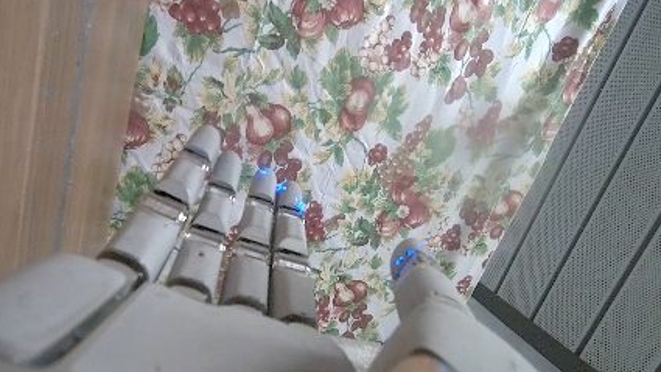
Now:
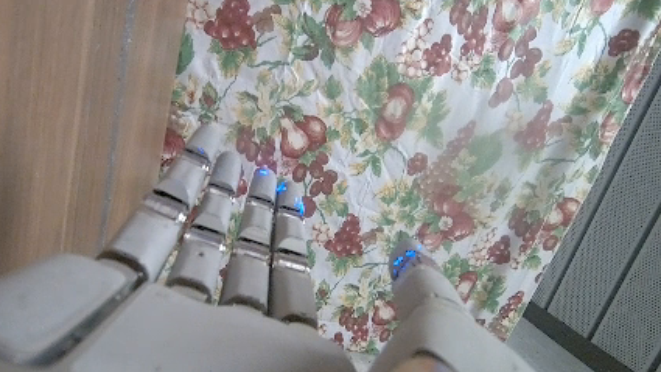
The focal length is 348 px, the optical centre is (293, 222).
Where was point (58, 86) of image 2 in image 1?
[14, 73]
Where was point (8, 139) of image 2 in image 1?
out of view
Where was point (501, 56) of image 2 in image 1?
[457, 56]
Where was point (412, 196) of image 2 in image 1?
[373, 186]
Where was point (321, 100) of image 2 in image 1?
[286, 89]
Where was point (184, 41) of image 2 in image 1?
[148, 22]
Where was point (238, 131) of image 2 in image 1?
[204, 116]
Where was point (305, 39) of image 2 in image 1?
[271, 28]
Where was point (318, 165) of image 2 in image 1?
[282, 153]
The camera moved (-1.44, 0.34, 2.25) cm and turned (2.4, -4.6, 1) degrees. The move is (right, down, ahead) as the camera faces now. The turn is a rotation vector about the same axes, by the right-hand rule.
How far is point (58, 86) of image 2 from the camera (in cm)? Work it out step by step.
In image 1: (14, 73)
Lens distortion: small, but non-square pixels can throw off triangulation
Estimated depth ~ 22.3 cm
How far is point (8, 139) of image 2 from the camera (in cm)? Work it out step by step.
In image 1: out of view, so can't triangulate
Estimated depth ~ 18.6 cm
